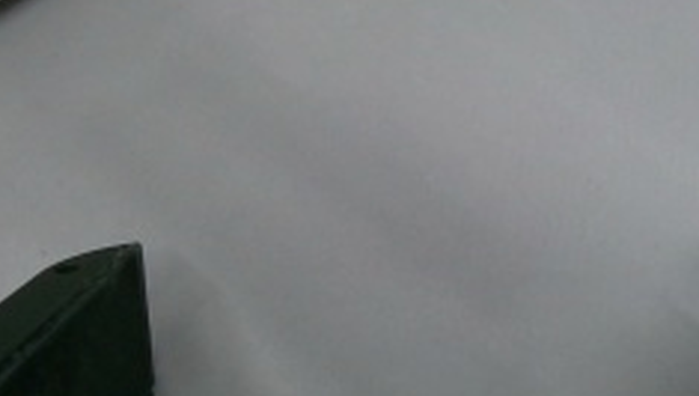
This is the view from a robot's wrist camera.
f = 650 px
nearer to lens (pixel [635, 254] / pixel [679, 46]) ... pixel [635, 254]
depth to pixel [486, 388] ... 12.7 cm
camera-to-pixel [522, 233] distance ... 14.1 cm
